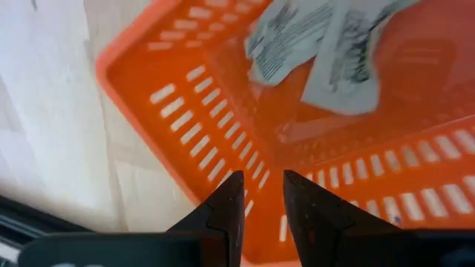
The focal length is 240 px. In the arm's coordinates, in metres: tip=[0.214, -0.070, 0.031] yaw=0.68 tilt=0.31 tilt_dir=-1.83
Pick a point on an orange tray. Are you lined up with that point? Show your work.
Orange tray: pixel (245, 111)
Going straight down, the gripper lands at: (272, 140)
Gap right in the picture ≈ -0.016 m
Gap up in the picture ≈ 0.017 m
Picture right, in the arm's axes = (cos(yaw), sin(yaw)) = (cos(0.68), sin(0.68)) = (0.778, 0.629)
Picture up, in the arm's axes = (-sin(yaw), cos(yaw)) = (-0.629, 0.778)
Move = gap right × picture right + gap up × picture up = -0.016 × (0.778, 0.629) + 0.017 × (-0.629, 0.778) = (-0.023, 0.003) m
New position = tip + move = (0.214, -0.070) + (-0.023, 0.003) = (0.191, -0.067) m
Length of the move = √((-0.023)² + 0.003²) = 0.023 m
Lined up (within 0.02 m)? 0.023 ≥ 0.02, so no
